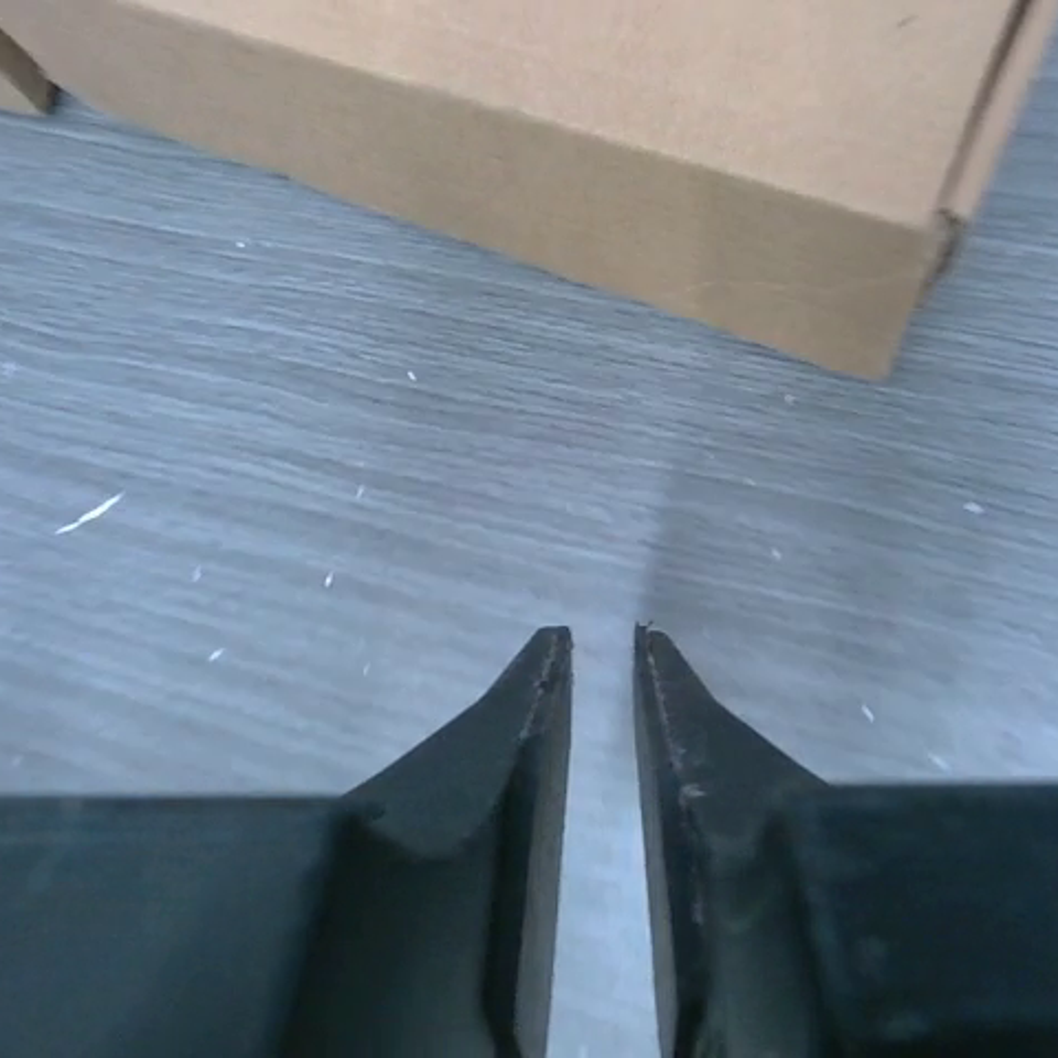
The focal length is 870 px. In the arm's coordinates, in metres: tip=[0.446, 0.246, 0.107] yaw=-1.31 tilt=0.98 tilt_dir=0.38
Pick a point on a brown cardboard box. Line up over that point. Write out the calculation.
Brown cardboard box: at (763, 170)
Where the gripper would land: (655, 636)
Gap right in the image ≈ 0.030 m
Gap up in the image ≈ 0.089 m
Image right, in the arm's axes = (cos(yaw), sin(yaw)) = (cos(-1.31), sin(-1.31)) = (0.258, -0.966)
Image up, in the arm's axes = (-sin(yaw), cos(yaw)) = (0.966, 0.258)
Move = gap right × image right + gap up × image up = 0.030 × (0.258, -0.966) + 0.089 × (0.966, 0.258) = (0.094, -0.006) m
Target = tip + move = (0.446, 0.246) + (0.094, -0.006) = (0.540, 0.240) m
Distance to move = √(0.094² + (-0.006)²) = 0.094 m
Lined up before moving (within 0.02 m)? 0.094 ≥ 0.02, so no
